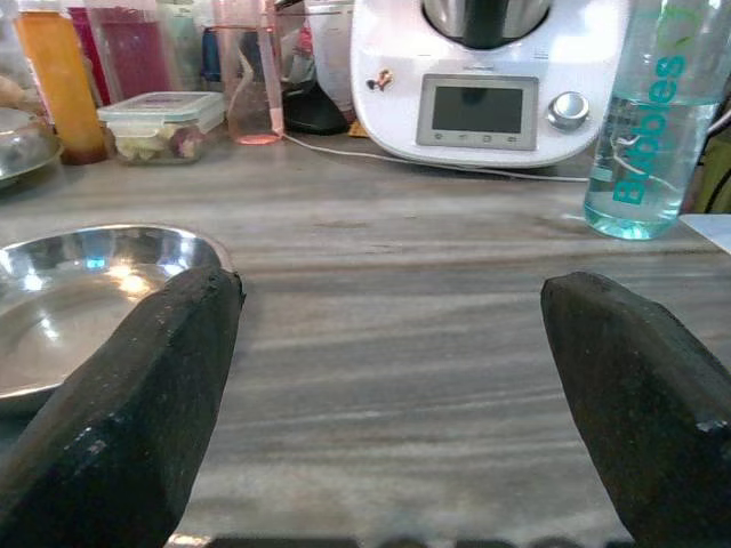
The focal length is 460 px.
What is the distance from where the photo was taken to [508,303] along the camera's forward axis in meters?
0.28

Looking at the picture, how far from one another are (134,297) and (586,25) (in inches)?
20.10

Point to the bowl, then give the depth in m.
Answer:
(80,285), 0.286 m

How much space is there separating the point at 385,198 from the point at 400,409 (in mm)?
267

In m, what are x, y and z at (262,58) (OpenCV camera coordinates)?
(-0.136, -0.262, 0.587)

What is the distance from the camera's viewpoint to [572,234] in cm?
37.1

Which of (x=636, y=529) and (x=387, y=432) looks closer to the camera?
(x=636, y=529)

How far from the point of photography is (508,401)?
21.2 cm

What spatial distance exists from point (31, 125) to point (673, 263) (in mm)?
588

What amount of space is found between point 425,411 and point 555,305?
123 mm

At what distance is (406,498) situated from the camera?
6.67 inches

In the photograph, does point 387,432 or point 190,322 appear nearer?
point 190,322

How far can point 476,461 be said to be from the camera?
18.4 cm

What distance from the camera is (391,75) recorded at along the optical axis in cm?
51.2

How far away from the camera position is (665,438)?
63 millimetres

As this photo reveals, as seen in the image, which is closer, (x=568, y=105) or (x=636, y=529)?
(x=636, y=529)

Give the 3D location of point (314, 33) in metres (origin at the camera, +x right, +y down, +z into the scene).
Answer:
(-0.076, -0.324, 0.648)

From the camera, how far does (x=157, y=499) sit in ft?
0.21
